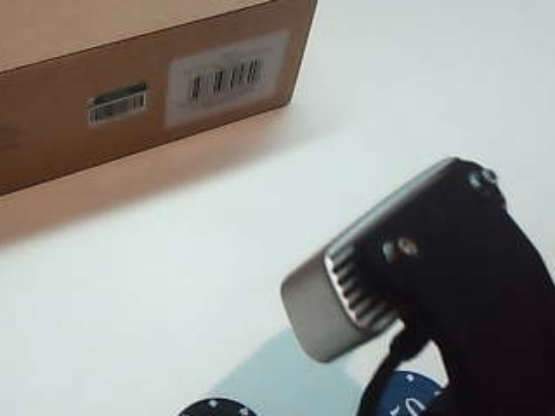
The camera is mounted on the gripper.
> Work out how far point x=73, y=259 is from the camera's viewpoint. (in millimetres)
Looks like 323 mm.
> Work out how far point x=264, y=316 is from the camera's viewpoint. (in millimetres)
Looks like 323 mm.
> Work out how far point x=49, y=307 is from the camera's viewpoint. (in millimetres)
Looks like 306 mm.
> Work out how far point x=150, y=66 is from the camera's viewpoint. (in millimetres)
Looks like 331 mm.
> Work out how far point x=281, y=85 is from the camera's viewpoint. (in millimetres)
Looks like 390 mm.
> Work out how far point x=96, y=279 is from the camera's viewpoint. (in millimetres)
Looks like 318 mm.
